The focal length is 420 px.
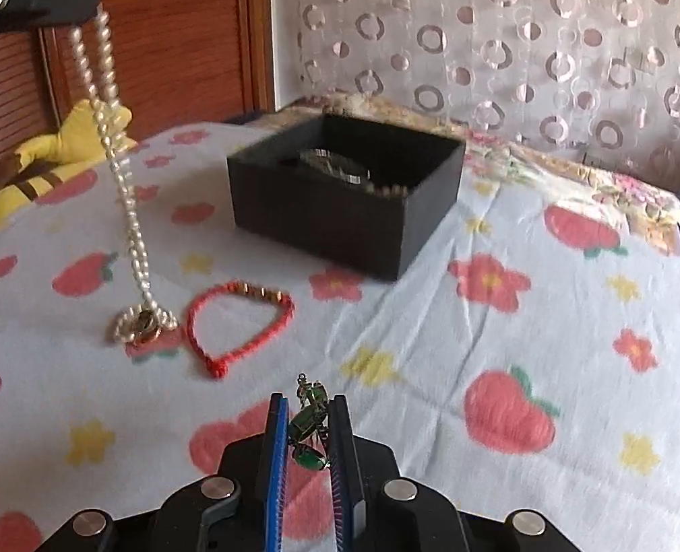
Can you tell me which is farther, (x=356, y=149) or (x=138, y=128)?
(x=138, y=128)

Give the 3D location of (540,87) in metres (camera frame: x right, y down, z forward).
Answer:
(0.961, -0.905, 1.671)

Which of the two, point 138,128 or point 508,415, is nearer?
point 508,415

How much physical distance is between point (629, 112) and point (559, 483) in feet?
6.721

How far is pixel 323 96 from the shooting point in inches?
54.48

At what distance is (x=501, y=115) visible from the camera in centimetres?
184.2

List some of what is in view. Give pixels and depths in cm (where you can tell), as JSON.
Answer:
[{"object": "black box", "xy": [344, 216], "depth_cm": 23.7}, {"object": "red cord bracelet", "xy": [240, 324]}, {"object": "pearl necklace", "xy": [122, 176]}, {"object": "flowered cloth", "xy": [445, 337], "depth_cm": 21.5}, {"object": "yellow plush toy", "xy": [41, 176], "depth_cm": 59.9}]

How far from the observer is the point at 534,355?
205 millimetres

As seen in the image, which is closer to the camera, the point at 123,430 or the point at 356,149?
the point at 123,430

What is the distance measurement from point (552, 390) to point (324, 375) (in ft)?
0.385

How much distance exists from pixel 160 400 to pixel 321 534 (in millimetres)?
98

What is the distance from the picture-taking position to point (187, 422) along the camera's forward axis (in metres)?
0.168

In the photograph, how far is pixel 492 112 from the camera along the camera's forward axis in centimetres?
185.6

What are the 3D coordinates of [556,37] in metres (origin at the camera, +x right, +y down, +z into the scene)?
(1.008, -1.107, 1.490)

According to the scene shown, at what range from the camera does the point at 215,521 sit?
6.7cm

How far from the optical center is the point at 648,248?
0.303 meters

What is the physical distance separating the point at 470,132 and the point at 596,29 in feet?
3.173

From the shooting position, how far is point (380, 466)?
88mm
